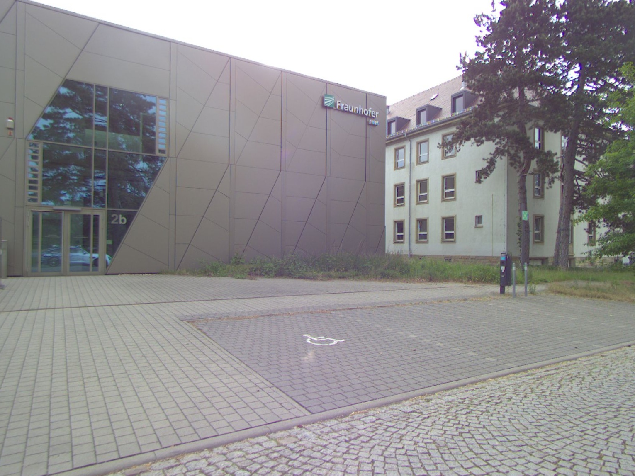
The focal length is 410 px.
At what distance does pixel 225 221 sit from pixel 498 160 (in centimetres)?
2224

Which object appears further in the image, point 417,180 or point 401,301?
point 417,180

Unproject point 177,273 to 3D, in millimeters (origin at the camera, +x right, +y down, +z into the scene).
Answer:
(-5751, 1384, 16601)

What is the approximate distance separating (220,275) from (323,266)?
483 centimetres

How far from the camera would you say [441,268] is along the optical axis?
62.5ft

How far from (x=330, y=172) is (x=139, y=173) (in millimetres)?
29014

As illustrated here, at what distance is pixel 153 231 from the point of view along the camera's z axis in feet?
56.5

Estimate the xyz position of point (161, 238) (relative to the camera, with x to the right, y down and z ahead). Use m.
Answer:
(-6.72, 0.03, 17.40)

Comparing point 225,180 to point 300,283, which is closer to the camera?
point 300,283

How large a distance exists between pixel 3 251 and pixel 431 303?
566 inches

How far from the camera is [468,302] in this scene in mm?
11596

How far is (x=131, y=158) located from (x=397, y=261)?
26897 mm

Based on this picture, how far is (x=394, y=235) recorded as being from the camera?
40793mm

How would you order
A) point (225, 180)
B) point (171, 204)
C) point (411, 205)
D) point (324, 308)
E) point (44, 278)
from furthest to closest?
point (411, 205) → point (225, 180) → point (171, 204) → point (44, 278) → point (324, 308)

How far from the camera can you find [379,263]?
62.3 feet

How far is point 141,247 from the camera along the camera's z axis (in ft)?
55.7

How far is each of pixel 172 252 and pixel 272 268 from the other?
4.45 metres

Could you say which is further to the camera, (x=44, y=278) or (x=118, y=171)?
(x=118, y=171)

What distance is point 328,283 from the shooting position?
14808 millimetres

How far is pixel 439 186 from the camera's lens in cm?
3575

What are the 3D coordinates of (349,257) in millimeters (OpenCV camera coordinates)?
(1505, 888, 19684)

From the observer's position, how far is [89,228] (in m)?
16.0

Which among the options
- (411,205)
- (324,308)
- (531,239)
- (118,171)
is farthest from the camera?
(411,205)
